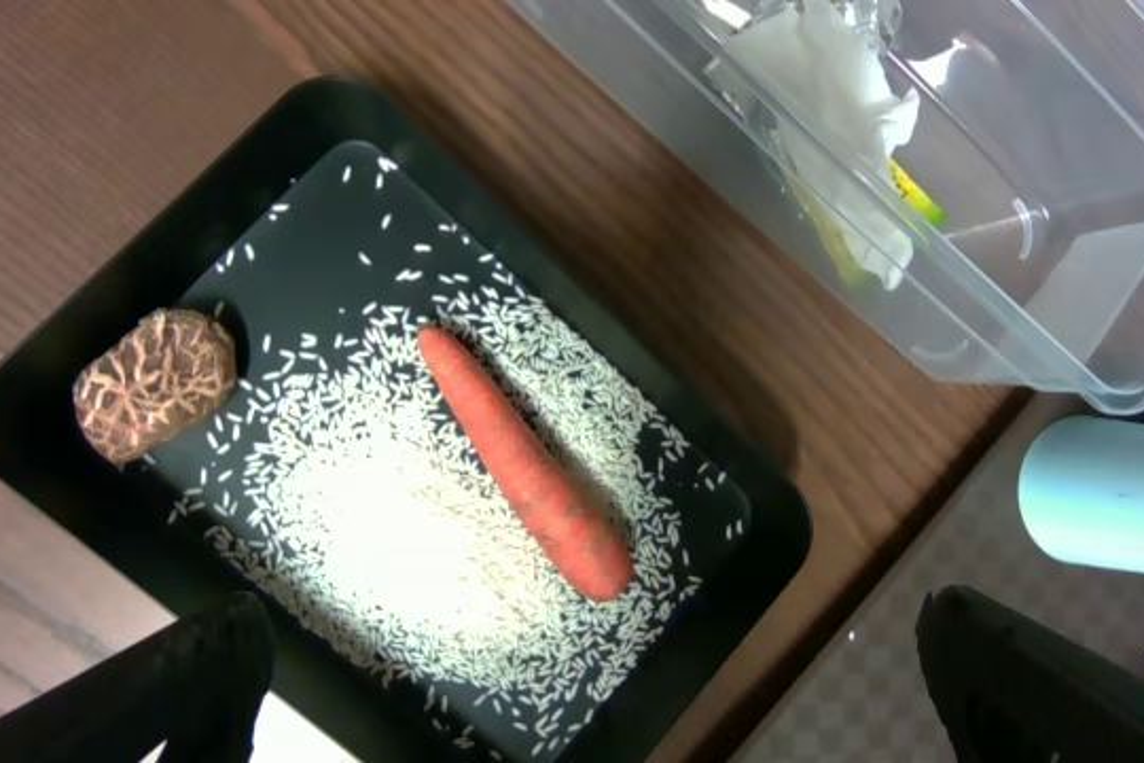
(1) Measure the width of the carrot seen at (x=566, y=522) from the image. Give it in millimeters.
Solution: 24mm
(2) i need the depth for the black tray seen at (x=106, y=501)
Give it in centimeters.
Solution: 26.6cm
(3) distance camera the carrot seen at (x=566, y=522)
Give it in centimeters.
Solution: 27.7cm
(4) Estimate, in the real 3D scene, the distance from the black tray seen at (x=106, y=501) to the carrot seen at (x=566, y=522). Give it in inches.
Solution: 7.1in
